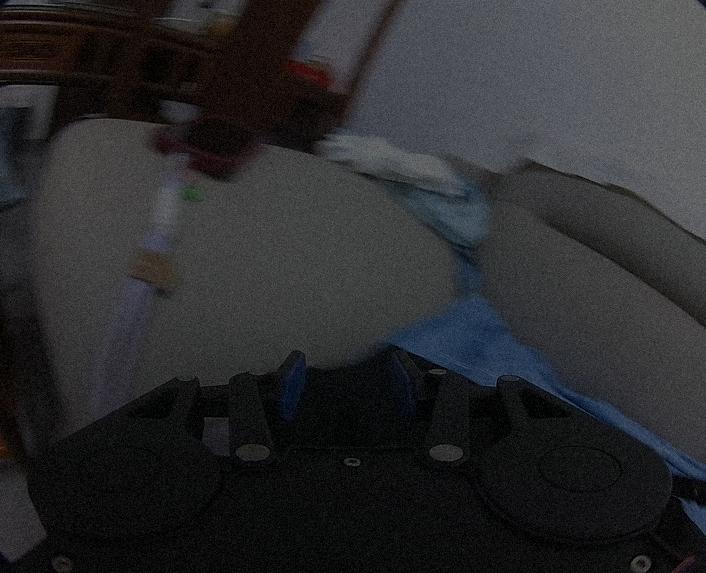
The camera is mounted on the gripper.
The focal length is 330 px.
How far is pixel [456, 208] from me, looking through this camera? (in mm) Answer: Pixel [456, 208] sits 573 millimetres from the camera.
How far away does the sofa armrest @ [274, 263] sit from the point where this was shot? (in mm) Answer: The sofa armrest @ [274, 263] has a depth from the camera of 238 millimetres.
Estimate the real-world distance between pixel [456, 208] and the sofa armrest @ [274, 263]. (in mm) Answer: The distance of pixel [456, 208] from the sofa armrest @ [274, 263] is about 433 millimetres.
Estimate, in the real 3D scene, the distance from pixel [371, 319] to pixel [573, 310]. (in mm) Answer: The estimated distance from pixel [573, 310] to pixel [371, 319] is 369 millimetres.
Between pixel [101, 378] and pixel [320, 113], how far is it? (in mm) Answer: Straight-line distance, pixel [320, 113] to pixel [101, 378]: 1207 millimetres.
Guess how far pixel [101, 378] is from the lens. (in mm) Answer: In this image, the depth of pixel [101, 378] is roughly 120 millimetres.
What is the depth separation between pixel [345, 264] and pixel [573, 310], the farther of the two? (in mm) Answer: Relative to the camera, pixel [573, 310] is deeper than pixel [345, 264] by 139 millimetres.
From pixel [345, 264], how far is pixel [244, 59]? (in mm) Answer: The 3D distance between pixel [345, 264] and pixel [244, 59] comes to 379 millimetres.
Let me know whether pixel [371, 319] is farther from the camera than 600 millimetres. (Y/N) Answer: N
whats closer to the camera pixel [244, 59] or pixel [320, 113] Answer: Between pixel [244, 59] and pixel [320, 113], the one closer to the camera is pixel [244, 59].
